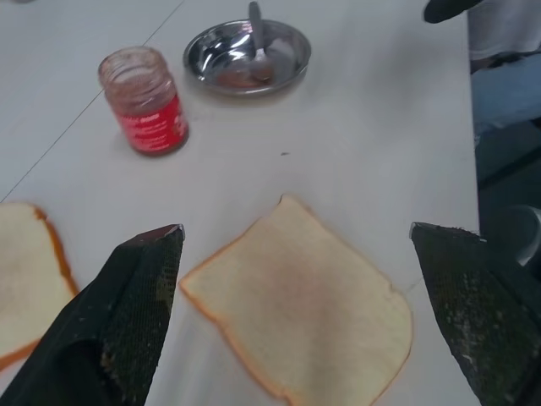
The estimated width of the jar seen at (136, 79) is 5.3 centimetres.
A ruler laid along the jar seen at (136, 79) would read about 9.0 centimetres.
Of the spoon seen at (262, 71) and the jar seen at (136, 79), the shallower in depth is the jar.
